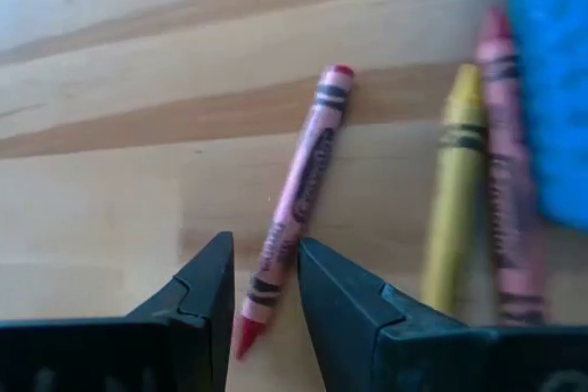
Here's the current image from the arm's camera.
Relative to the gripper, is the yellow crayon @ column 463, row 146 on the left?
Answer:
no
Left or right of the claw is the red crayon @ column 519, row 260?
Answer:
right
What is the up/down distance the TCP must travel in the tool frame to align with the yellow crayon @ column 463, row 146?
Answer:
up 3.1 centimeters
